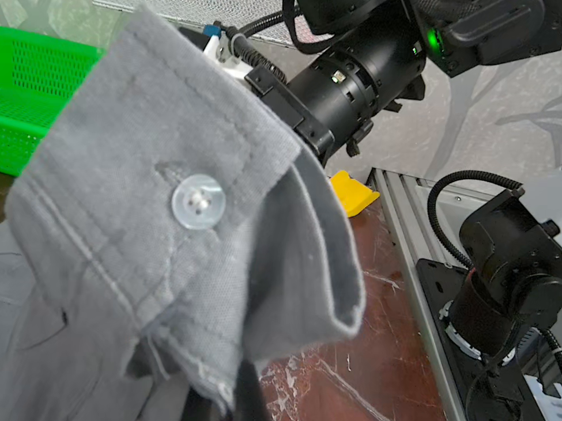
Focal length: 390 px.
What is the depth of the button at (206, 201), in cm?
8.1
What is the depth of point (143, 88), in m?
0.090
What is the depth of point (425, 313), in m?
0.431
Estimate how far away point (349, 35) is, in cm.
26.4
